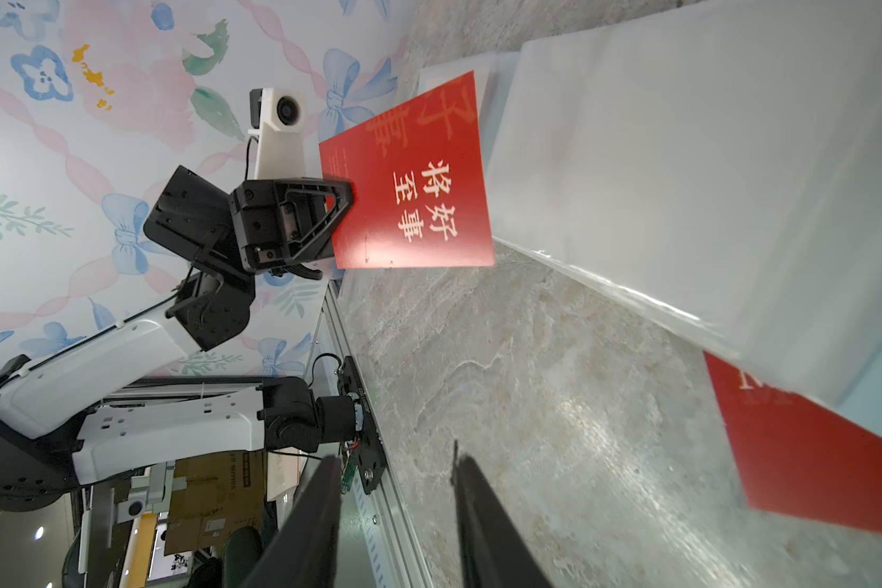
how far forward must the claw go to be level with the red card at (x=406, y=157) 0.162 m.
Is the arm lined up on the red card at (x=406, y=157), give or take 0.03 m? No.
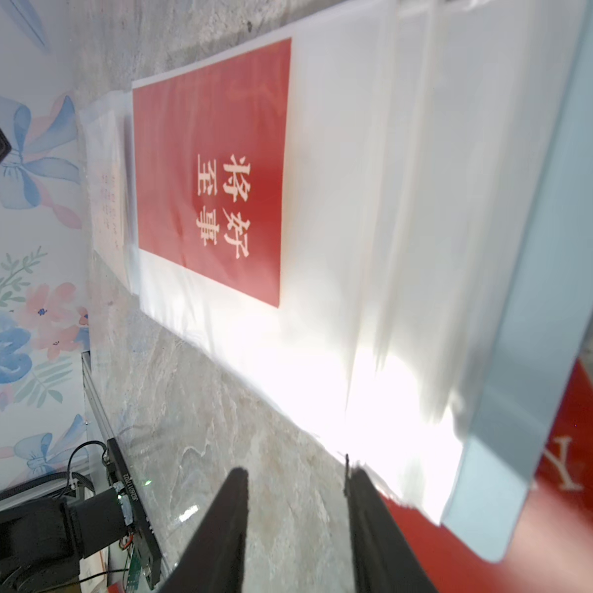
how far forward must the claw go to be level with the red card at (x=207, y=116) 0.117 m.
